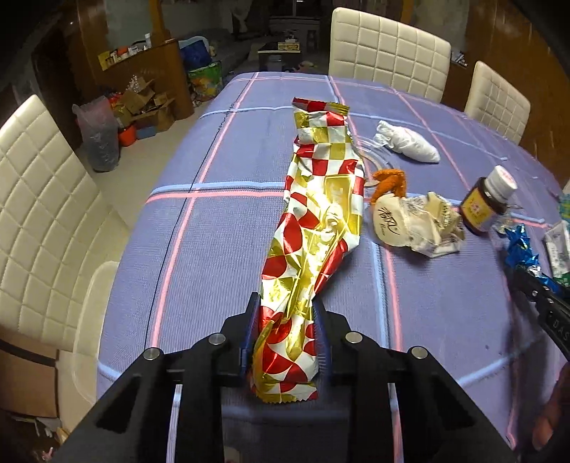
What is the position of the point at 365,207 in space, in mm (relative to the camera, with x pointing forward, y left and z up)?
(175, -68, 29)

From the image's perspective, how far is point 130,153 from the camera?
153.5 centimetres

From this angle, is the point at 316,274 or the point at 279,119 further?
the point at 279,119

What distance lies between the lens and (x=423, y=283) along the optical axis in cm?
13.9

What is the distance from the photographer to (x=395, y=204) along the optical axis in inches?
5.50

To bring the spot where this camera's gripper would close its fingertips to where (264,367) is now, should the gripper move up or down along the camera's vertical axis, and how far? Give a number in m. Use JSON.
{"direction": "down", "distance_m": 0.027}

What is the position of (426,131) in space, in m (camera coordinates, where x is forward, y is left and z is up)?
(0.263, -0.226, 0.176)

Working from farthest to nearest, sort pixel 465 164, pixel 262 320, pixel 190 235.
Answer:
1. pixel 465 164
2. pixel 190 235
3. pixel 262 320

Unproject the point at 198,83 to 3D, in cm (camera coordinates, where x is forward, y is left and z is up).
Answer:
(178.5, 94.5, 172.3)

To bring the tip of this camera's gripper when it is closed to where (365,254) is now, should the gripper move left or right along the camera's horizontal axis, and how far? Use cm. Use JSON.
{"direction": "right", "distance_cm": 5.9}

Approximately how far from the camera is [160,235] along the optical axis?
0.161m

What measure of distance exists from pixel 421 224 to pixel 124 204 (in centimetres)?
164.1

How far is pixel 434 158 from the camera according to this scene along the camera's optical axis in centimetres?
20.8

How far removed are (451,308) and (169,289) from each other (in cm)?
21.2

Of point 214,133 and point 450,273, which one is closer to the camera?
point 450,273

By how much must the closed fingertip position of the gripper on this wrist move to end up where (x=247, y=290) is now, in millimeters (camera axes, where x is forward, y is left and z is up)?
(8, 24, 3)

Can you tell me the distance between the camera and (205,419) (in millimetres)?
41

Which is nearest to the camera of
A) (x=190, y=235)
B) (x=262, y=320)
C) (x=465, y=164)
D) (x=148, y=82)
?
(x=262, y=320)

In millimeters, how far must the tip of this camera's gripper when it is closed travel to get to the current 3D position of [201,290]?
56

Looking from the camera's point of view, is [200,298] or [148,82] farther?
[148,82]

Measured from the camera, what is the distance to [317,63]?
2838 millimetres

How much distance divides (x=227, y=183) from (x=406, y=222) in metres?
0.152

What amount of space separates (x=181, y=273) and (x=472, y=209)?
261 millimetres

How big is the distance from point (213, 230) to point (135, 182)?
5.354ft

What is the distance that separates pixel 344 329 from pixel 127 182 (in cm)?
182.9

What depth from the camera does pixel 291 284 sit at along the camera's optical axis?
11.0cm

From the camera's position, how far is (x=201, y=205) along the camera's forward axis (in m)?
0.176
